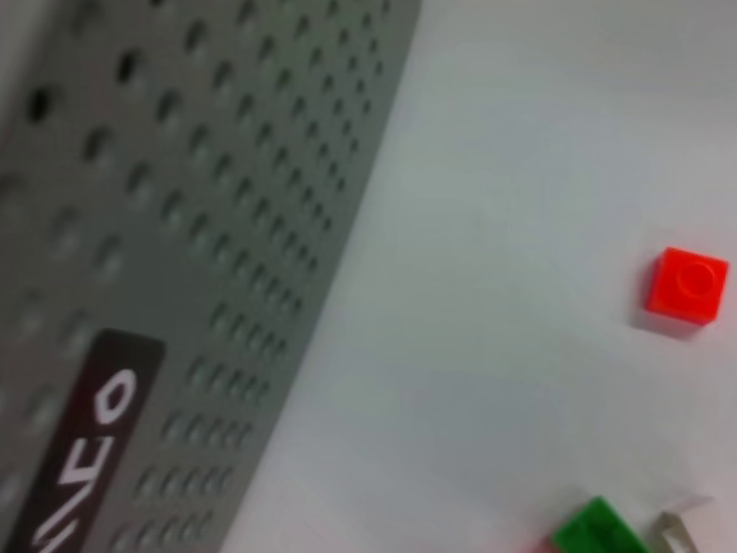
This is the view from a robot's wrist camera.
What's the length of the vector from the lone red block at column 689, row 287 to the green block at column 609, row 548? Tell me briefly. -> Straight line: 6.7 centimeters.
Would you say the lone red block at column 689, row 287 lies more than 30 centimeters from where the camera is? -> No
From the camera's point of view, is the spot at column 145, row 196 more than 5 centimeters away? -> Yes
The spot at column 229, row 159 from the spot at column 686, row 483, distance? Tell me briefly. -> Close to 14.3 centimeters.
The spot at column 44, row 401 is how far from the spot at column 451, row 525? Tell me briefly. -> approx 13.0 centimeters
how far away is the spot at column 451, row 525 from the camera in this shot
Tell me briefly. -> It's 20.0 centimeters away.
Nearer to camera: the green block at column 609, row 548, or the spot at column 152, row 311? Tell me briefly. -> The spot at column 152, row 311 is in front.
At what distance from the camera does the spot at column 229, row 159 appear? Tell me briefly. -> It's roughly 12.2 centimeters from the lens.
